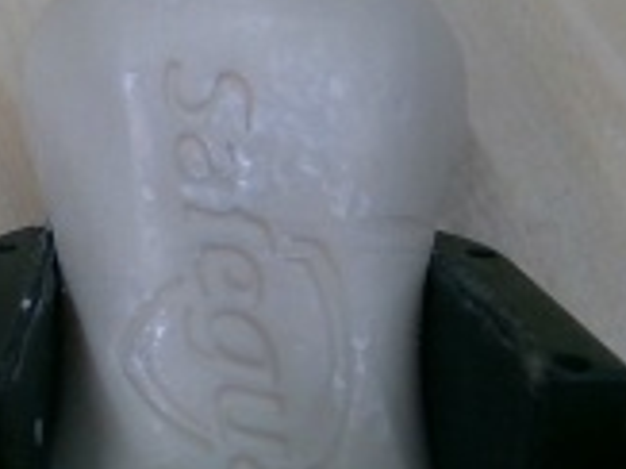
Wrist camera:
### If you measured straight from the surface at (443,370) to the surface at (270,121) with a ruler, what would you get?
The estimated distance from the surface at (270,121) to the surface at (443,370) is 2.9 centimeters.

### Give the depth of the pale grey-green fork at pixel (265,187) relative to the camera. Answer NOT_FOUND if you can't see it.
NOT_FOUND

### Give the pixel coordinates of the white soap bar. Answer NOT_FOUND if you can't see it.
(240,267)

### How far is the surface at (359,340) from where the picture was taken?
The surface at (359,340) lies at roughly 7.4 centimeters from the camera.

